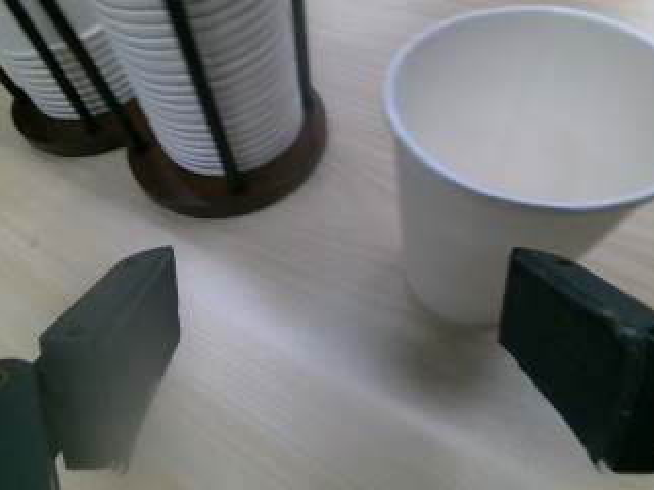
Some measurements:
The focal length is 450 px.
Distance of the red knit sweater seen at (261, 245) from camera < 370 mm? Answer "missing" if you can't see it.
missing

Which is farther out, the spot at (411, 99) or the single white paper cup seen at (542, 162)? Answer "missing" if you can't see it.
single white paper cup seen at (542, 162)

